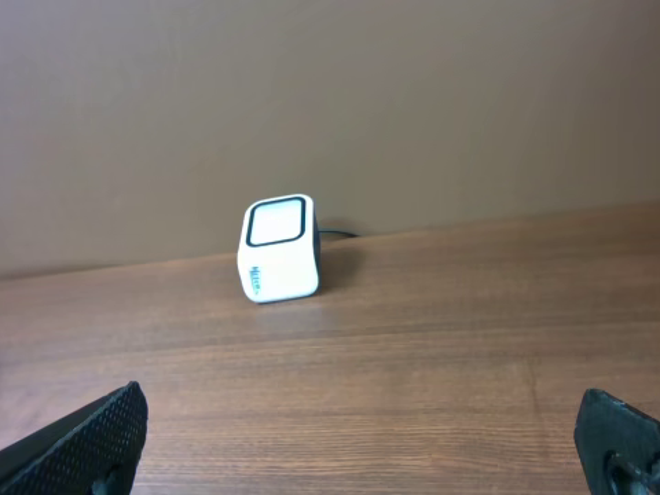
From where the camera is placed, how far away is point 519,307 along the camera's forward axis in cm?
41.7

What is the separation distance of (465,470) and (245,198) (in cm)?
47.9

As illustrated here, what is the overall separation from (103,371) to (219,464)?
0.211m

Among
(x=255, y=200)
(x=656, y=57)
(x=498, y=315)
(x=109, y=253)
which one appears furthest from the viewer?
(x=109, y=253)

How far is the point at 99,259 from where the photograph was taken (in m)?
0.749

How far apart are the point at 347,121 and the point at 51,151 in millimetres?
436

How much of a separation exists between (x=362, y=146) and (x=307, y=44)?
0.141 meters

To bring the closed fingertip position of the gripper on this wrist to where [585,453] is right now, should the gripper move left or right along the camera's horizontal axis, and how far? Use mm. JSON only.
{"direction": "right", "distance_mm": 46}

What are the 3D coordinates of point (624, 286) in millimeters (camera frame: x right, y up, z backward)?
(285, -38, -409)

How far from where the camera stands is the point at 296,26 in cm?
53.7

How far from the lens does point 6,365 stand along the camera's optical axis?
531mm

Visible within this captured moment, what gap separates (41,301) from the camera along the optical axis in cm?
67.6

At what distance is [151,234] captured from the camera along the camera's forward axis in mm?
709

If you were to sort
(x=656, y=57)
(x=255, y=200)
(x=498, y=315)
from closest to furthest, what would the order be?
(x=498, y=315) → (x=656, y=57) → (x=255, y=200)

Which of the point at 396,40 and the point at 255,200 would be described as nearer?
the point at 396,40

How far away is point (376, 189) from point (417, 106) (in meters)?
0.123

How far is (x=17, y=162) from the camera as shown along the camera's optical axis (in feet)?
2.264

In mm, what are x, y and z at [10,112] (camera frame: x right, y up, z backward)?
(-447, 190, -654)

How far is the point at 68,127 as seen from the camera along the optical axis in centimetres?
64.9

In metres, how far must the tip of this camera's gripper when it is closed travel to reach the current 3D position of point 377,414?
0.263

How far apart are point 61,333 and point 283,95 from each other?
406 millimetres

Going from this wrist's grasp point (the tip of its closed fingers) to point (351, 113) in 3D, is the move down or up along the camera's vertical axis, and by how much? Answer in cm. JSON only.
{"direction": "up", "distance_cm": 20.7}

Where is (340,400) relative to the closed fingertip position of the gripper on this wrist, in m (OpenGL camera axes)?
(0.002, -0.089, -0.265)

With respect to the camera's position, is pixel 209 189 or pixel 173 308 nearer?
pixel 173 308

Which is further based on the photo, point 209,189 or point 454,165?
point 209,189

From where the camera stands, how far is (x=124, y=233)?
28.20 inches

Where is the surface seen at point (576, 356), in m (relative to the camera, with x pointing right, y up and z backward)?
(0.198, -0.088, -0.344)
